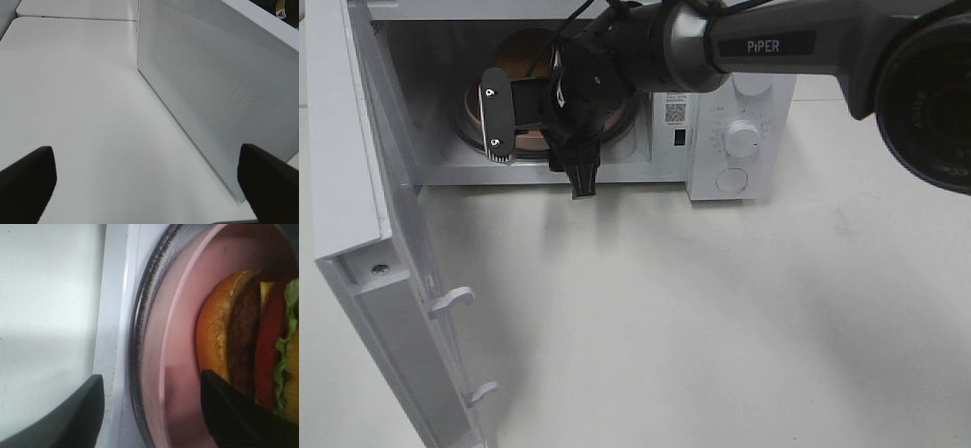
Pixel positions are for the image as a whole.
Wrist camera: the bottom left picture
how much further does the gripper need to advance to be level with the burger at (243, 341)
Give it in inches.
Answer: Still 1.0in.
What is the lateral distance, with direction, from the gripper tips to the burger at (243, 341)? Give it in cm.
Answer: About 5.6cm to the right.
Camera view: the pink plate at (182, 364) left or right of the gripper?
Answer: Right!
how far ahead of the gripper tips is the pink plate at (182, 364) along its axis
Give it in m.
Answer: 0.045m.
